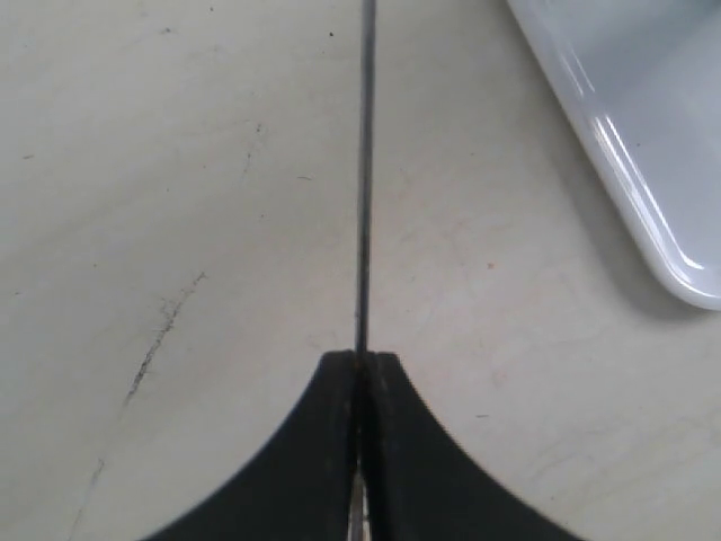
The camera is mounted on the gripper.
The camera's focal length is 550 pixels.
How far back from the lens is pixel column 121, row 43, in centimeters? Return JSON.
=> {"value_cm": 24.8}
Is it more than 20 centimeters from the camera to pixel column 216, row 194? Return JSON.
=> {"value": true}
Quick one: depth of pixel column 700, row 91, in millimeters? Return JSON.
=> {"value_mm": 240}
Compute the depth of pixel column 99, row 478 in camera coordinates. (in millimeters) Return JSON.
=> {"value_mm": 241}
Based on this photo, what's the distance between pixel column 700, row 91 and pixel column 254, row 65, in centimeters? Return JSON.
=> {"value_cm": 19.3}
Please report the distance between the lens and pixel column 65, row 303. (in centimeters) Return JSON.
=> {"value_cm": 24.4}
